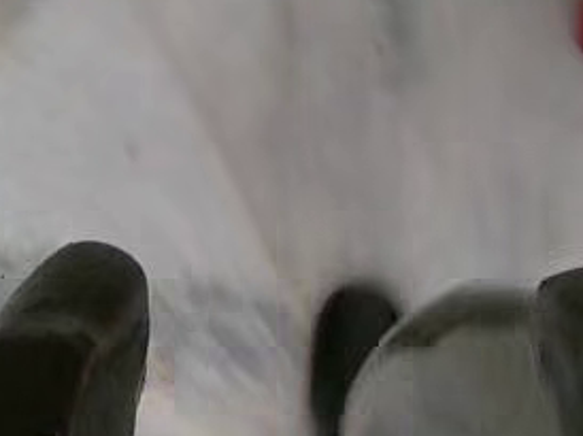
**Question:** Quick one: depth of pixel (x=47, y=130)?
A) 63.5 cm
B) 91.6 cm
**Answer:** A) 63.5 cm

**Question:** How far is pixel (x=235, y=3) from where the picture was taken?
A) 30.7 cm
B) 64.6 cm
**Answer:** B) 64.6 cm

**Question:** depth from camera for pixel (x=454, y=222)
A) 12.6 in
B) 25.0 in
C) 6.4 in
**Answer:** B) 25.0 in

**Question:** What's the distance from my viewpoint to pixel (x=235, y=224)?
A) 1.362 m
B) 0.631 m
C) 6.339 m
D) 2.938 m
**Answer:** B) 0.631 m

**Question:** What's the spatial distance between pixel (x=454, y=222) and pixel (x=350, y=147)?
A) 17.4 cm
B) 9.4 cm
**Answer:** B) 9.4 cm

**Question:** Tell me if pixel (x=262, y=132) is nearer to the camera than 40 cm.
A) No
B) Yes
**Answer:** A) No

